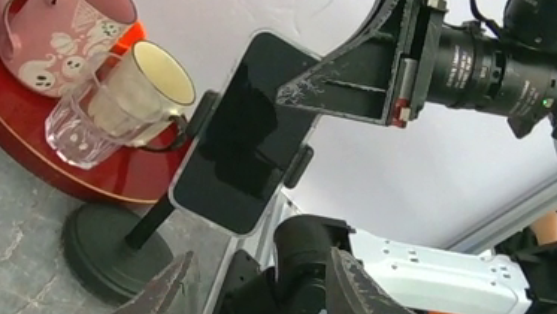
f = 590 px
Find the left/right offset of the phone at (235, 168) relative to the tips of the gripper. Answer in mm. 23 mm to the left
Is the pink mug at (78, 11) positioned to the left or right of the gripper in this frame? left
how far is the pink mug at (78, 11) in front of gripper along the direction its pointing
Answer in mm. 377 mm
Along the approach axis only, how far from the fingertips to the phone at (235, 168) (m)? 0.21 m
